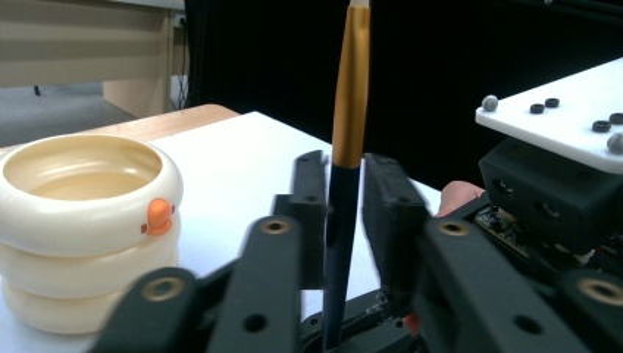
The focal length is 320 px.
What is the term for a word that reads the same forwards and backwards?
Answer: A palindrome
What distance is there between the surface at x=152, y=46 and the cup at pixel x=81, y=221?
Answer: 178.0 centimetres
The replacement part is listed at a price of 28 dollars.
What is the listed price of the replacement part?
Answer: 28 dollars
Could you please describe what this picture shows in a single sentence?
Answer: The picture shows a dark gripper holding a slender, upright object with a golden-brown section and a dark section, near a cream container on a white surface.
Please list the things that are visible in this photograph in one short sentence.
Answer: Visible are a cream ringed container, a slender stick-like object, dark gripper fingers, a white tabletop, a black backdrop and some dark equipment.
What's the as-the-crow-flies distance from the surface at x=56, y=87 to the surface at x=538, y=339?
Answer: 269.5 centimetres
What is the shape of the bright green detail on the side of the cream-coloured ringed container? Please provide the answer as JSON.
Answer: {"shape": "rounded", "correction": "The detail on the side of the container is orange, not bright green."}
